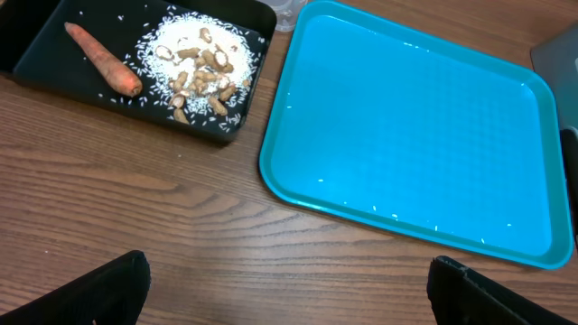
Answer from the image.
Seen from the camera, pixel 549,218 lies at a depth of 39.4 cm.
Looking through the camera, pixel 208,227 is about 30.8 cm away.
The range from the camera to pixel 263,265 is 30.7 cm.
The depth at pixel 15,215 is 27.6 cm.
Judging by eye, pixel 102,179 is 30.1 cm from the camera.
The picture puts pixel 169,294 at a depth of 28.1 cm.
